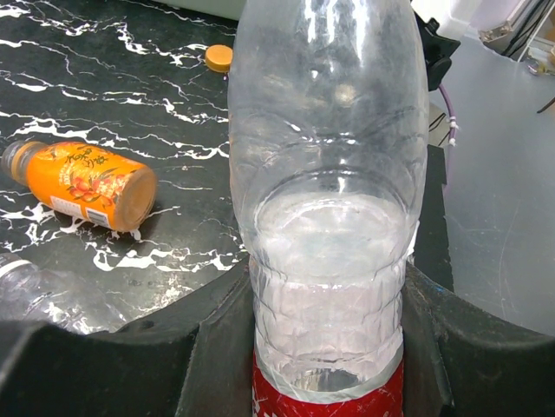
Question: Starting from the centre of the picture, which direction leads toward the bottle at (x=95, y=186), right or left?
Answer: Left.

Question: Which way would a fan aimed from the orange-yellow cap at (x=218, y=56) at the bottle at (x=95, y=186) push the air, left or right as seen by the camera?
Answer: Left.

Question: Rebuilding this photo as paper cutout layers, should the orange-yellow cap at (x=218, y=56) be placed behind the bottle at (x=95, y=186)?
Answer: Yes.

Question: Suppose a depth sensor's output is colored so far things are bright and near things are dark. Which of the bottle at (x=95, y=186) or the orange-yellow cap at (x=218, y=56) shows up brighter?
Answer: The orange-yellow cap.

